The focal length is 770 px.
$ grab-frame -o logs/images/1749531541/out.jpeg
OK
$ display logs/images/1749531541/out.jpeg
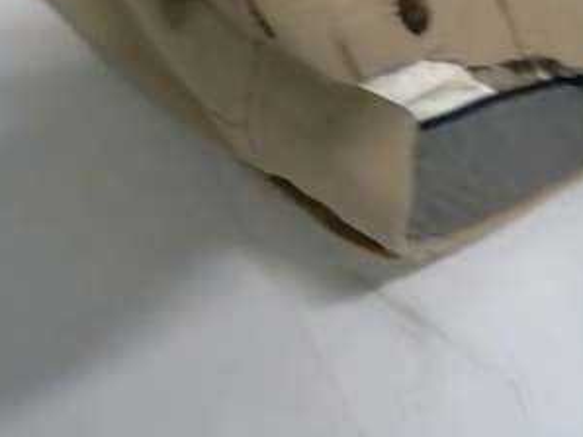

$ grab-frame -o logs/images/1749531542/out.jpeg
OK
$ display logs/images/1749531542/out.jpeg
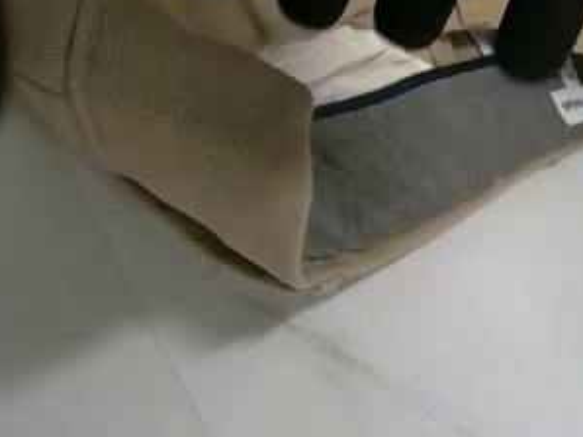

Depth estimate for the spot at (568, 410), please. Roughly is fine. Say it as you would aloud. Twenty-four centimetres
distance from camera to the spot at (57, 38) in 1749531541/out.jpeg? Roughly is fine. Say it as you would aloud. Twenty centimetres
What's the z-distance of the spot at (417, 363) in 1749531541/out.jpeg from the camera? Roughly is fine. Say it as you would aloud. Twenty-three centimetres
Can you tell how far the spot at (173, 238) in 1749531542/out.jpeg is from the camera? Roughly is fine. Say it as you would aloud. Sixteen centimetres
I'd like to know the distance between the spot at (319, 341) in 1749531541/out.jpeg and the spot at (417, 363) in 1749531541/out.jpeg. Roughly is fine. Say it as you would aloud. Four centimetres
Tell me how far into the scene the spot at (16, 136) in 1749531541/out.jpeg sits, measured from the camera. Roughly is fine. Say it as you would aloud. Eighteen centimetres
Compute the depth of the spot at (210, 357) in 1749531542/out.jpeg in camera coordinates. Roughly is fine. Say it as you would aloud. Sixteen centimetres
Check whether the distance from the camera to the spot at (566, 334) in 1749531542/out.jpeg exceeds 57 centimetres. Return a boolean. False
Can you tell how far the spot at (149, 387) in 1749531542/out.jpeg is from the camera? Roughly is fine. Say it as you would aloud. Fifteen centimetres
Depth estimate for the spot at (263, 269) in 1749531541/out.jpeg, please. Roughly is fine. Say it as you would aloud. Twenty-one centimetres
